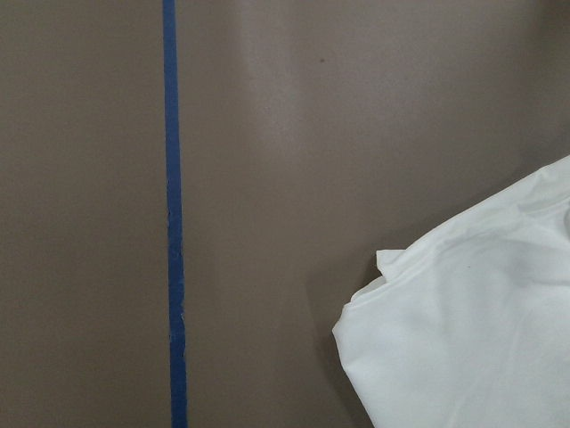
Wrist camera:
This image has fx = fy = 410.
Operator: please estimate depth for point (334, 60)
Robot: 33.3 cm
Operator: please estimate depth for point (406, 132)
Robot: 32.4 cm
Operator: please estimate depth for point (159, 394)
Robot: 25.8 cm
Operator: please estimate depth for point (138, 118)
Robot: 30.2 cm
